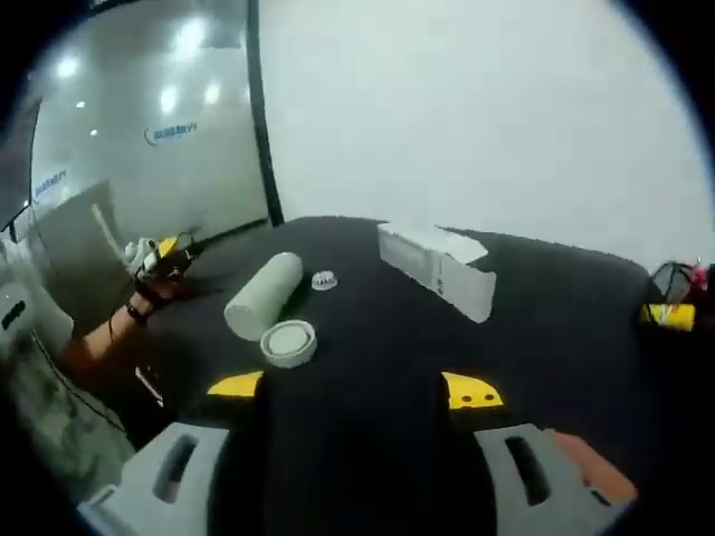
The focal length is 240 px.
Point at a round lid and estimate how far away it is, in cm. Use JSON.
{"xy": [289, 342], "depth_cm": 23.2}
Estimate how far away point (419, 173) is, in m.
0.60
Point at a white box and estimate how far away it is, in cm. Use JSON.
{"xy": [438, 268], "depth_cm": 29.0}
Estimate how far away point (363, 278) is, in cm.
38.1
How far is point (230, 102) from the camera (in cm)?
76.9
